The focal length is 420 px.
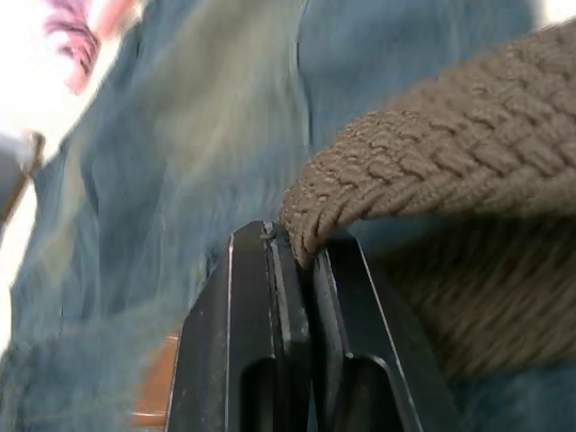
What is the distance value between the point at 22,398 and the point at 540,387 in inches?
13.32

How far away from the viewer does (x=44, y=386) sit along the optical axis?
0.873 feet

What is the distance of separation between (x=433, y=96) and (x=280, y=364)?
5.0 centimetres

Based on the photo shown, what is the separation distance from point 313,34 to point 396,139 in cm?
9.8

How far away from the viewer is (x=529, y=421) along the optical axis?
0.233ft

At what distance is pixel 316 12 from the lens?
0.15m

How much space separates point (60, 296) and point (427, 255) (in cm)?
29.7

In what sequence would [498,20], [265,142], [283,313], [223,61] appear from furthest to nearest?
[223,61]
[265,142]
[498,20]
[283,313]

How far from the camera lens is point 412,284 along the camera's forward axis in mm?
84

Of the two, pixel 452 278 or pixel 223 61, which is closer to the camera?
pixel 452 278

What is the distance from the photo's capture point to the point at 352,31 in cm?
13.3

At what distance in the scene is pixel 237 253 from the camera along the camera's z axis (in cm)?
7.1

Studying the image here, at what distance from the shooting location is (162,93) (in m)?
0.25

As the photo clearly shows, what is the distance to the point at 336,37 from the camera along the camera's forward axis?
0.457ft

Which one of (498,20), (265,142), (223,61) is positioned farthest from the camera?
(223,61)

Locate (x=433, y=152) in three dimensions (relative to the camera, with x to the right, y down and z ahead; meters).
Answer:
(0.021, -0.009, 0.064)

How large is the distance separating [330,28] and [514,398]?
12.0 cm

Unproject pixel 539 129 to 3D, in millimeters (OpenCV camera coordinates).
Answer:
(35, -12, 60)

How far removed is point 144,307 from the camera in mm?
196

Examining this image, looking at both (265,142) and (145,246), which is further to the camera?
(145,246)

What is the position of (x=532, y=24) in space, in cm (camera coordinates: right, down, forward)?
(5.1, -4.0, 9.1)

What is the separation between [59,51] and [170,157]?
469 millimetres

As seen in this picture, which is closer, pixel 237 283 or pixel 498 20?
pixel 237 283
